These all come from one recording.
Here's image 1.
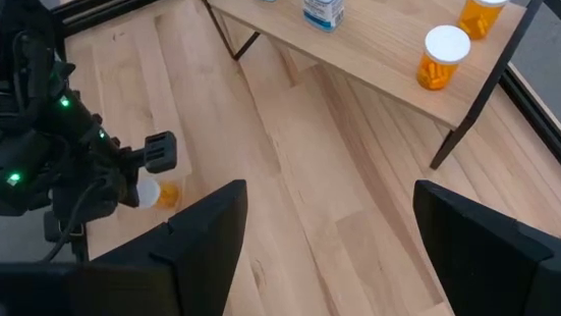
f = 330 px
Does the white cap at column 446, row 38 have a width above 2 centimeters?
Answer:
yes
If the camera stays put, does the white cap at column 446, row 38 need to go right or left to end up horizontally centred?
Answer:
left
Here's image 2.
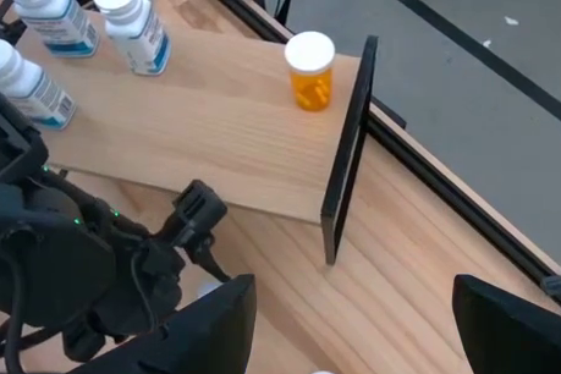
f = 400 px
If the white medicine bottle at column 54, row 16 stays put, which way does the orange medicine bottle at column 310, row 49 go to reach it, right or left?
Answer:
left
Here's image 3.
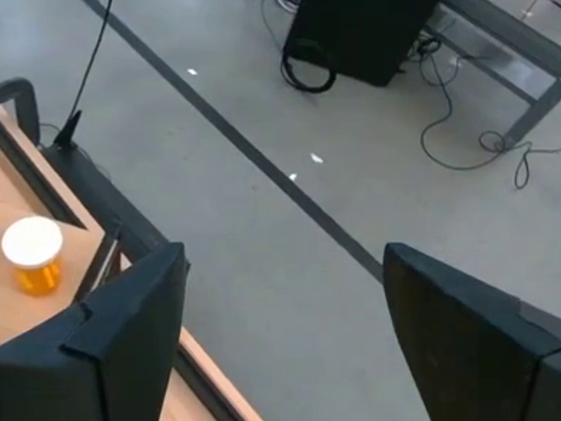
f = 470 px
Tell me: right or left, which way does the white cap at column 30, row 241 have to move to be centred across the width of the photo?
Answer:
right
